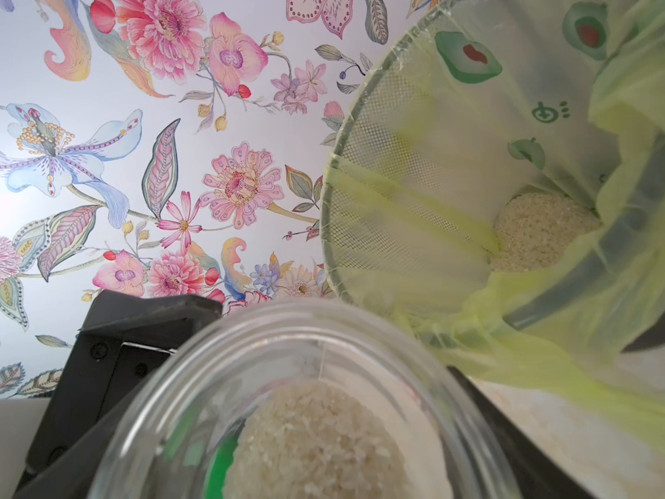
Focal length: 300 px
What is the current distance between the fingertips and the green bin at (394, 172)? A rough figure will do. My estimate: 25 centimeters.
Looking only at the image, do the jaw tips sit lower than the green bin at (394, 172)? Yes.
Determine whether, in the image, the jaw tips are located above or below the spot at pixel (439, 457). The jaw tips appear above the spot at pixel (439, 457) in the image.
